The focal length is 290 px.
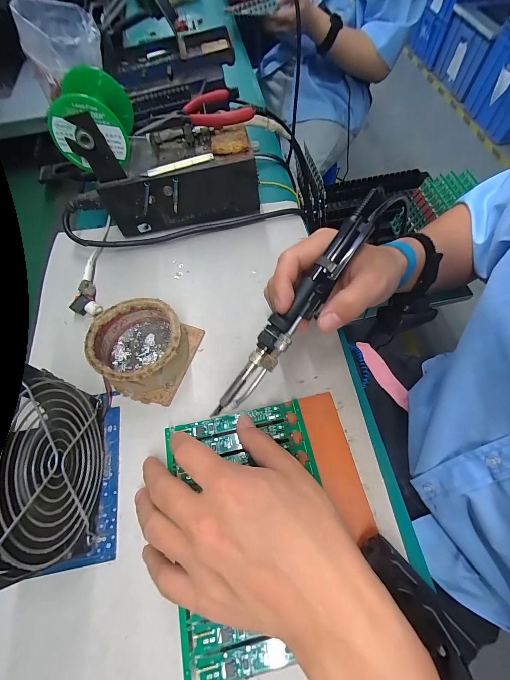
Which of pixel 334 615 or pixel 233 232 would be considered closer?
pixel 334 615

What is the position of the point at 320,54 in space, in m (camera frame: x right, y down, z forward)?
(0.163, -0.714, 0.713)

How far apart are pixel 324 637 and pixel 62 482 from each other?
182 millimetres

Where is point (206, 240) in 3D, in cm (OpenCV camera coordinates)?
(-6.1, -12.6, 36.1)

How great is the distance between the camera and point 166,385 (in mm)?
278

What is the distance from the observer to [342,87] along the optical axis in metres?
0.784

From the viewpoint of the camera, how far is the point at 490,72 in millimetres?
1576

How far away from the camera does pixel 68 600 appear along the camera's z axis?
215 millimetres

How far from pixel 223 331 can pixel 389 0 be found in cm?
87.0

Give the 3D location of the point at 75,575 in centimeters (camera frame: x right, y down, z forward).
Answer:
(-13.9, 18.2, 22.0)

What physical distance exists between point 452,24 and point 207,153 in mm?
2692

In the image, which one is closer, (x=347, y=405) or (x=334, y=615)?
(x=334, y=615)

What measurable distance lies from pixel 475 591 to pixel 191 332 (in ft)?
1.519

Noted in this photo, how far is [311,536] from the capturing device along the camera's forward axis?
15.4 centimetres

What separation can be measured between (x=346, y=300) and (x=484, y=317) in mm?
177

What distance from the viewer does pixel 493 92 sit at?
5.053 feet

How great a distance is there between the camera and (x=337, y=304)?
0.695 feet

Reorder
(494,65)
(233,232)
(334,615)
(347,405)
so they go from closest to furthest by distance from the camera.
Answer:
(334,615), (347,405), (233,232), (494,65)

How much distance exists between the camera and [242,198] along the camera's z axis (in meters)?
0.349

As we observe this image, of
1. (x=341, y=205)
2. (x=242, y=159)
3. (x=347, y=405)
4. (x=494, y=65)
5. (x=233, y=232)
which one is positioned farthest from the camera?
(x=494, y=65)

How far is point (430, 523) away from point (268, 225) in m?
0.445

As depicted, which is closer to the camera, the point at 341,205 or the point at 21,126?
the point at 21,126

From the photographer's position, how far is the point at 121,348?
297 mm
